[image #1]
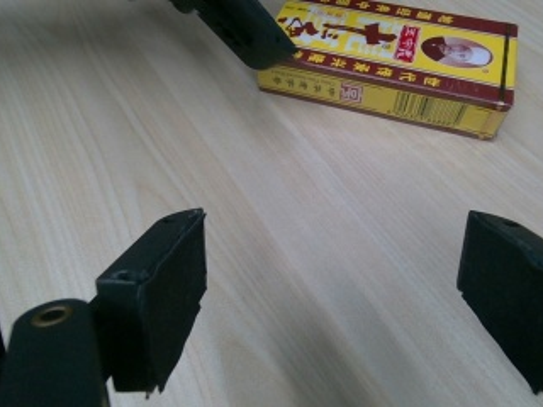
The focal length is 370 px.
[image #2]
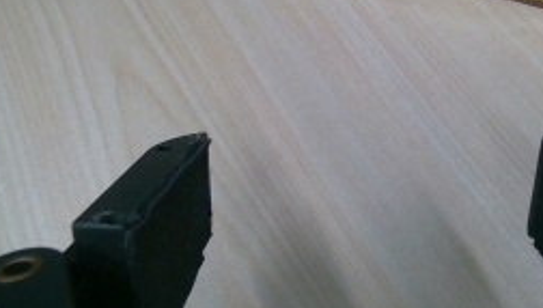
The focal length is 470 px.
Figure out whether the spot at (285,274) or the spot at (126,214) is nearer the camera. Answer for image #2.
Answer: The spot at (126,214).
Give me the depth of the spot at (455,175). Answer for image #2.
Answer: 0.129 m.
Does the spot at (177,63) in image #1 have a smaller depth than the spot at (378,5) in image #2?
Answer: No.
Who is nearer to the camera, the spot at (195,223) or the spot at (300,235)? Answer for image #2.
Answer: The spot at (195,223).
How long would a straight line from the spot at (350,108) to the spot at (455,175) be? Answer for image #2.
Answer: 0.037 m.
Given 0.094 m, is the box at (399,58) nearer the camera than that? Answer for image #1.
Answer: No.
